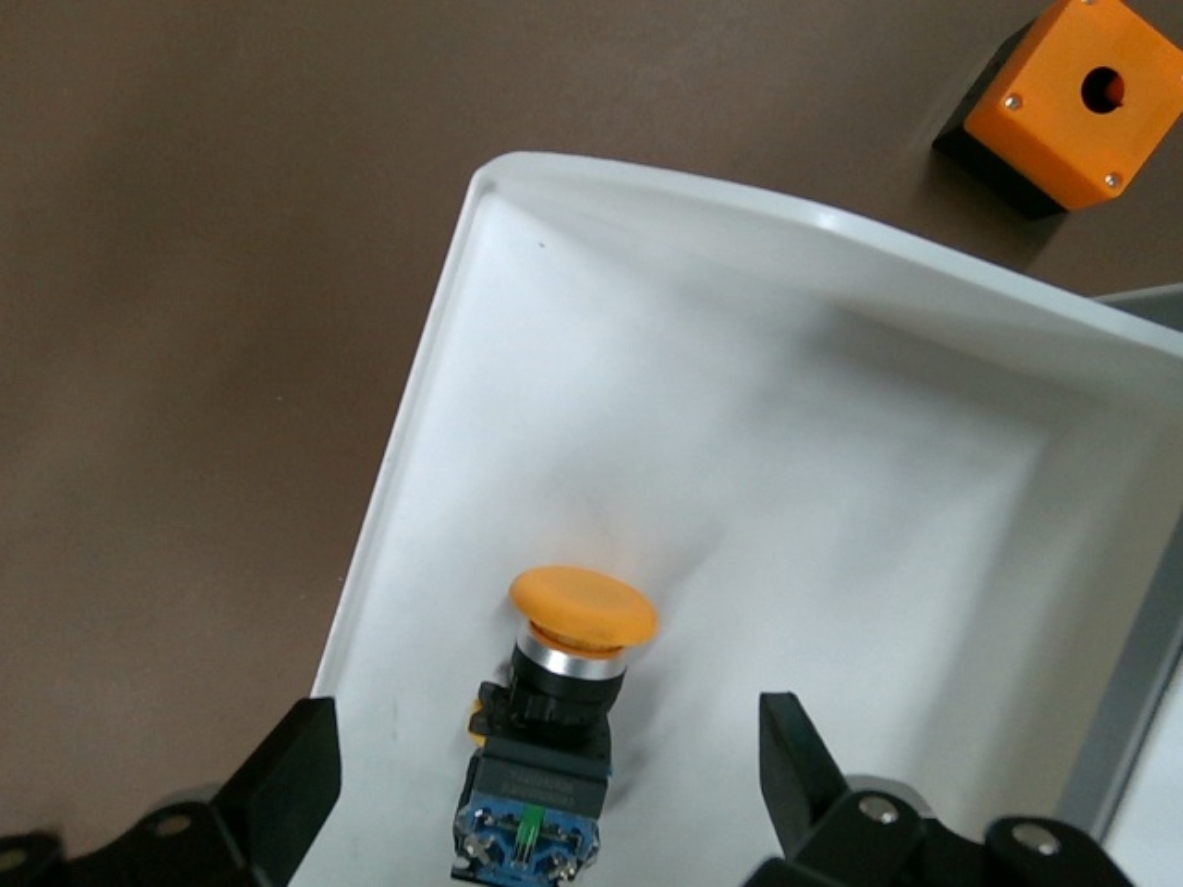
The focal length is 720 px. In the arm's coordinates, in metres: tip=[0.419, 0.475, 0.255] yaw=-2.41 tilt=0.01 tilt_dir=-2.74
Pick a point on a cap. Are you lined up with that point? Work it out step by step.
Cap: pixel (583, 610)
Going straight down, the gripper lands at: (549, 695)
Gap right in the image ≈ 0.007 m
Gap up in the image ≈ 0.020 m
Image right, in the arm's axes = (cos(yaw), sin(yaw)) = (cos(-2.41), sin(-2.41)) = (-0.744, -0.668)
Image up, in the arm's axes = (-sin(yaw), cos(yaw)) = (0.668, -0.744)
Move = gap right · image right + gap up · image up = 0.007 · (-0.744, -0.668) + 0.020 · (0.668, -0.744) = (0.008, -0.020) m
Target = tip + move = (0.419, 0.475) + (0.008, -0.020) = (0.427, 0.455) m
Distance to move = √(0.008² + (-0.020)²) = 0.022 m
Lined up (within 0.02 m)? 0.022 ≥ 0.02, so no
